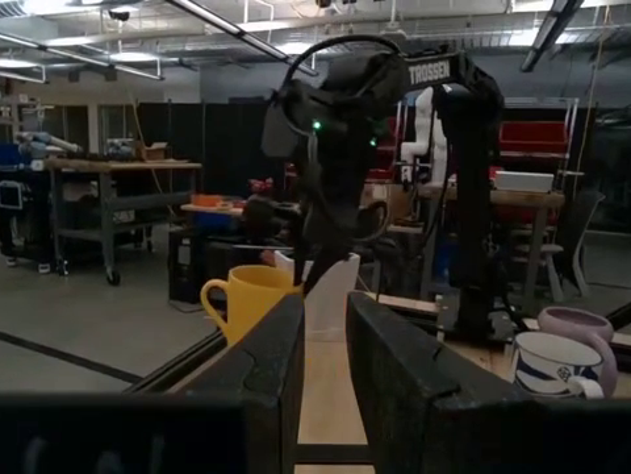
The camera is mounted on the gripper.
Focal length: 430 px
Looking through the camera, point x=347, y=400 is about 18.3 inches away.
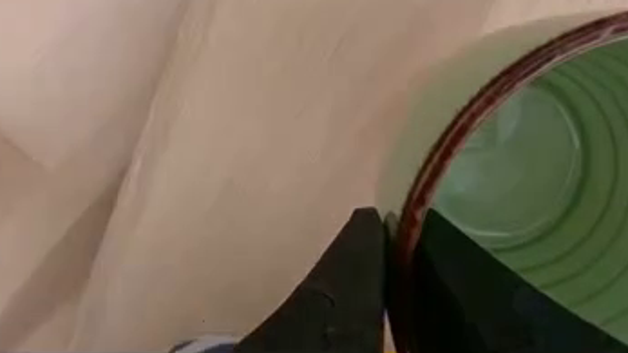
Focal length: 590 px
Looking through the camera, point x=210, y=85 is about 8.5 inches away.
